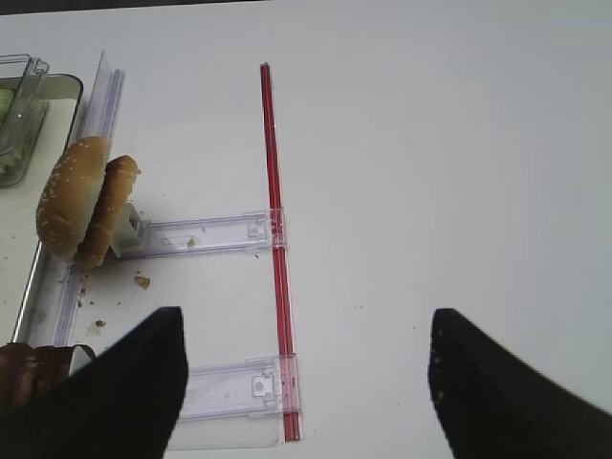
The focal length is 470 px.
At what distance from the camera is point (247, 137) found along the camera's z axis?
1.329 feet

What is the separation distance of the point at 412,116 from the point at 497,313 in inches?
7.27

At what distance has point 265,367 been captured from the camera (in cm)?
31.5

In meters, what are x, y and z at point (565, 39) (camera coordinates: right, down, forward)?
(0.257, -0.175, 0.471)

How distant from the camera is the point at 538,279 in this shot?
32.5 cm

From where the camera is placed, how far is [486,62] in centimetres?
45.0

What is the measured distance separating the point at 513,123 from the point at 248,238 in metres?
0.25

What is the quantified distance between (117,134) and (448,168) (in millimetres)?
283

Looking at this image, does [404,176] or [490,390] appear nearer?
[490,390]

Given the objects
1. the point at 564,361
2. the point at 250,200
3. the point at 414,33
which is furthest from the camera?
the point at 414,33

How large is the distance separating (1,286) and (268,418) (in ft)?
0.67

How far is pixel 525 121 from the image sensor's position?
407 mm

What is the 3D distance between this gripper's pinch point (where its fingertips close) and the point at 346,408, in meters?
0.19

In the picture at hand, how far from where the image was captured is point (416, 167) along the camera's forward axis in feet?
1.25

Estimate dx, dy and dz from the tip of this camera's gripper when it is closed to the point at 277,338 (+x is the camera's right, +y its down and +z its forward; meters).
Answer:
(-0.021, 0.052, 0.202)

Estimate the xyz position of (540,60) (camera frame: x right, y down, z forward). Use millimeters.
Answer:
(223, -148, 452)

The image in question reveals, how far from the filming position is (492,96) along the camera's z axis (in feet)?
1.39

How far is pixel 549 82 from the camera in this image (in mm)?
434

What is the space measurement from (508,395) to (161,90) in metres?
0.42

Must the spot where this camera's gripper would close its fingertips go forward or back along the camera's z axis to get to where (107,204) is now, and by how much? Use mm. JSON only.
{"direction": "forward", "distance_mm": 155}

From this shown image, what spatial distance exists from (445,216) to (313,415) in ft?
0.57

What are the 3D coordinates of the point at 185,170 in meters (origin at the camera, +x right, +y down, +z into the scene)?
(-0.102, -0.037, 0.384)

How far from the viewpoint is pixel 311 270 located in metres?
0.33

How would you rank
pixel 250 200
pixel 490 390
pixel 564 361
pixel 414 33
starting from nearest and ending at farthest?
pixel 490 390 < pixel 564 361 < pixel 250 200 < pixel 414 33

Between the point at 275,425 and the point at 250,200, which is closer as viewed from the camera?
the point at 275,425

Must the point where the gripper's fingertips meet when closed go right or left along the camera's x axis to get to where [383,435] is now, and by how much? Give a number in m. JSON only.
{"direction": "right", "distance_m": 0.045}
